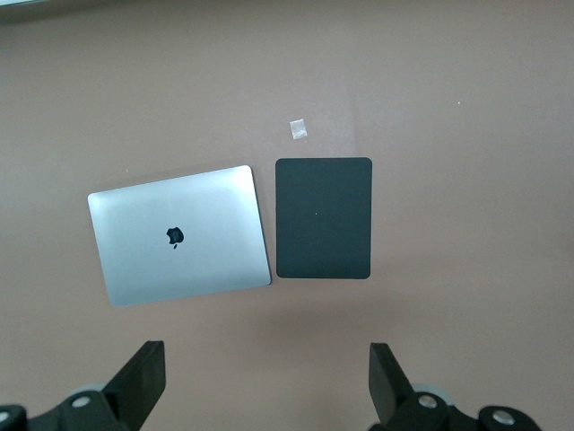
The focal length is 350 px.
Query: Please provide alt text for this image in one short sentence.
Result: A closed silver laptop and a dark rounded rectangular pad lie side by side on a plain beige-grey surface, with a robot's black grippers at the bottom edge.
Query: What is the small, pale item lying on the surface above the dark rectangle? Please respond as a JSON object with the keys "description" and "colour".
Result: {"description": "a small, flat, four-sided piece resembling a scrap of paper or tape", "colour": "white"}
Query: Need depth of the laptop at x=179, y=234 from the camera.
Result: 60.8 centimeters
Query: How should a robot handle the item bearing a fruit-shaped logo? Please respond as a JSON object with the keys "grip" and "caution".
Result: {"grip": "Hold it securely by its edges with gentle, even pressure and keep it level.", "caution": "Avoid pressing on the lid, dropping it or scratching its metal finish."}
